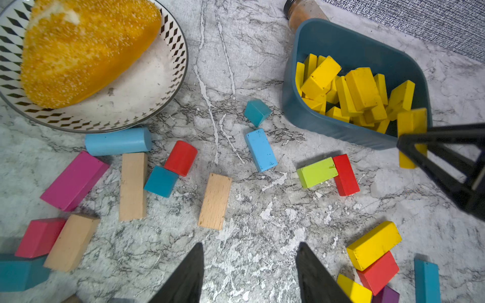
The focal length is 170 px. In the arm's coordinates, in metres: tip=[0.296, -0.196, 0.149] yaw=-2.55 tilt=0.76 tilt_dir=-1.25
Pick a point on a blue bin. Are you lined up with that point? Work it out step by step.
Blue bin: at (322, 38)
Spot straight below the gripper: (224, 225)
Gap right in the image: about 0.149 m
Gap up in the image: about 0.268 m
Image right, in the arm's axes = (cos(yaw), sin(yaw)) = (cos(-2.55), sin(-2.55)) = (-0.830, -0.558)
Image up, in the arm's axes = (-sin(yaw), cos(yaw)) = (0.558, -0.830)
Move = gap right * image right + gap up * image up = 0.149 * (-0.830, -0.558) + 0.268 * (0.558, -0.830) = (0.026, -0.306) m
Target = tip + move = (0.296, -0.196) + (0.026, -0.306) = (0.322, -0.502) m
Distance to move = sqrt(0.026^2 + (-0.306)^2) = 0.307 m
Lined up (within 0.02 m)? 0.307 >= 0.02, so no
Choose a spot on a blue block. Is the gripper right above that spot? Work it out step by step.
Blue block: at (256, 140)
Spot straight below the gripper: (224, 225)
Gap right in the image: about 0.044 m
Gap up in the image: about 0.105 m
Image right, in the arm's axes = (cos(yaw), sin(yaw)) = (cos(-2.55), sin(-2.55)) = (-0.830, -0.558)
Image up, in the arm's axes = (-sin(yaw), cos(yaw)) = (0.558, -0.830)
Move = gap right * image right + gap up * image up = 0.044 * (-0.830, -0.558) + 0.105 * (0.558, -0.830) = (0.022, -0.112) m
Target = tip + move = (0.296, -0.196) + (0.022, -0.112) = (0.318, -0.308) m
Distance to move = sqrt(0.022^2 + (-0.112)^2) = 0.114 m
Lined up (within 0.02 m)? 0.114 >= 0.02, so no
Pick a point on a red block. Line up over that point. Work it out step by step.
Red block: at (182, 156)
Spot straight below the gripper: (224, 225)
Gap right in the image: about -0.053 m
Gap up in the image: about 0.075 m
Image right, in the arm's axes = (cos(yaw), sin(yaw)) = (cos(-2.55), sin(-2.55)) = (-0.830, -0.558)
Image up, in the arm's axes = (-sin(yaw), cos(yaw)) = (0.558, -0.830)
Move = gap right * image right + gap up * image up = -0.053 * (-0.830, -0.558) + 0.075 * (0.558, -0.830) = (0.086, -0.033) m
Target = tip + move = (0.296, -0.196) + (0.086, -0.033) = (0.382, -0.229) m
Distance to move = sqrt(0.086^2 + (-0.033)^2) = 0.092 m
Already lined up (within 0.02 m)? 0.092 >= 0.02, so no
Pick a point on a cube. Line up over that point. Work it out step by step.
Cube: at (162, 180)
Spot straight below the gripper: (224, 225)
Gap right in the image: about -0.076 m
Gap up in the image: about 0.049 m
Image right, in the arm's axes = (cos(yaw), sin(yaw)) = (cos(-2.55), sin(-2.55)) = (-0.830, -0.558)
Image up, in the arm's axes = (-sin(yaw), cos(yaw)) = (0.558, -0.830)
Move = gap right * image right + gap up * image up = -0.076 * (-0.830, -0.558) + 0.049 * (0.558, -0.830) = (0.090, 0.002) m
Target = tip + move = (0.296, -0.196) + (0.090, 0.002) = (0.386, -0.194) m
Distance to move = sqrt(0.090^2 + 0.002^2) = 0.090 m
Already lined up (within 0.02 m)? 0.090 >= 0.02, so no
